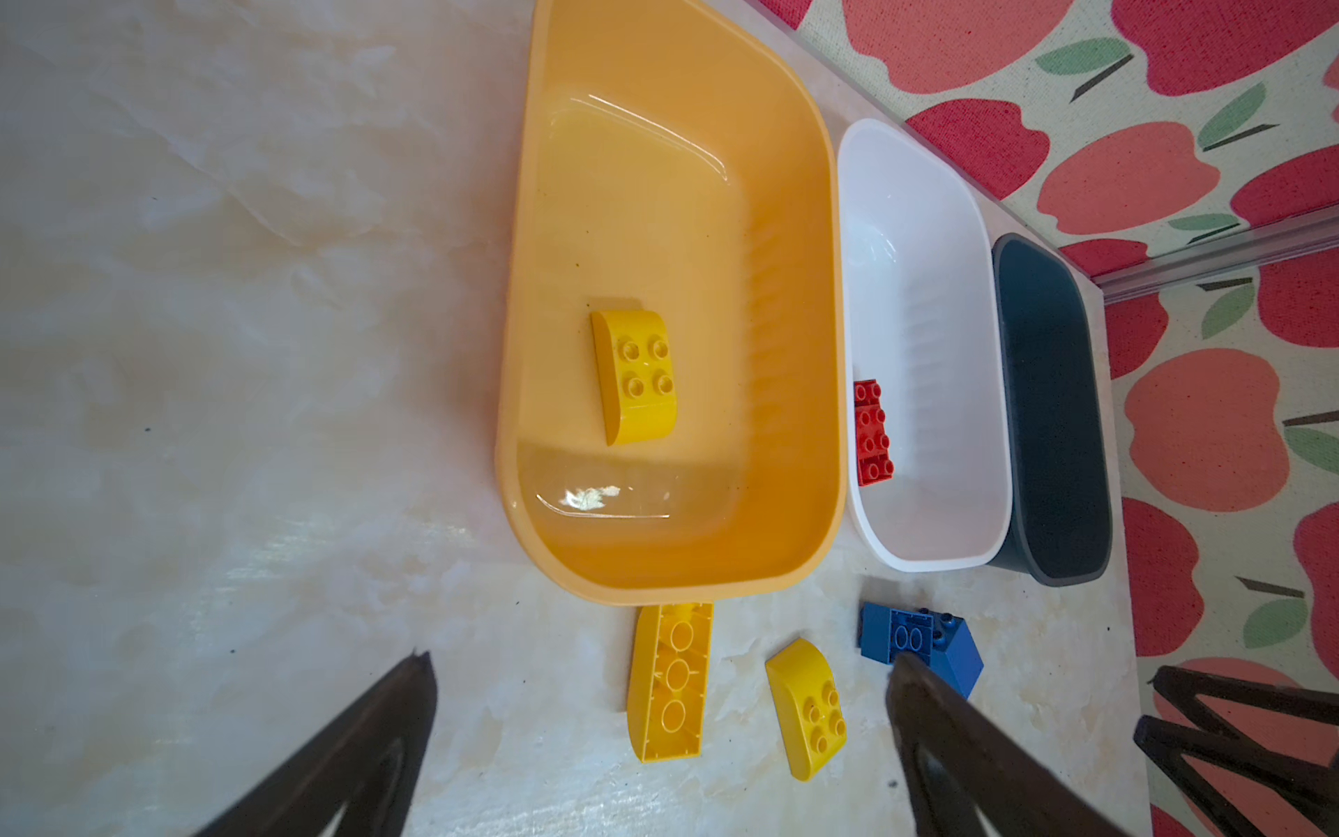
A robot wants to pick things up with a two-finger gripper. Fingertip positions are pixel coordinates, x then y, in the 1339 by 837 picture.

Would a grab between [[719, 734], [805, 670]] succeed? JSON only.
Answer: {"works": false, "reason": "finger_hits_object"}

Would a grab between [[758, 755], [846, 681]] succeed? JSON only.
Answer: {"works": true}

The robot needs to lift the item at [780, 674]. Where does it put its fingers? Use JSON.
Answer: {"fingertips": [[763, 743], [838, 674]]}

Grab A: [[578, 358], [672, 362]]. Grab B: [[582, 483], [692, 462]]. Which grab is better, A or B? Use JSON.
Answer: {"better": "A", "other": "misses"}

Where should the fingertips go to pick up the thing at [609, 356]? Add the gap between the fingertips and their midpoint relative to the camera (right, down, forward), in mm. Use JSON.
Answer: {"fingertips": [[611, 294], [634, 463]], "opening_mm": 80, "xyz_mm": [-19, -15, 235]}

